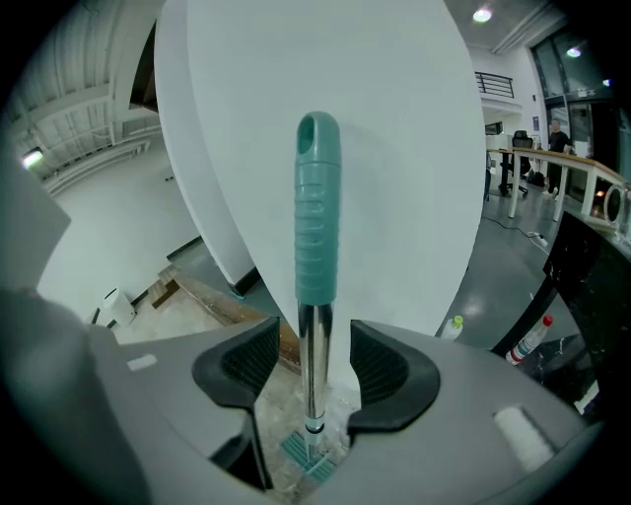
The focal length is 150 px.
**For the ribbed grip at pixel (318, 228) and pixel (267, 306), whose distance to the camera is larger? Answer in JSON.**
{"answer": "pixel (267, 306)"}

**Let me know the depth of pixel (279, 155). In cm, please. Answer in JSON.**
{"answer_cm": 8.9}

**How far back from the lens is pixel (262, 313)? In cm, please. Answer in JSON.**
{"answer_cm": 78.5}

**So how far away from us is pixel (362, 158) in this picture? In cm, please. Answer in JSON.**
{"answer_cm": 6.9}

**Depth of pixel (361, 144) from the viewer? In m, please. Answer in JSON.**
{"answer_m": 0.066}

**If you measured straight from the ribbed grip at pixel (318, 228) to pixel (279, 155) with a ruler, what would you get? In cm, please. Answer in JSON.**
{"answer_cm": 5.9}

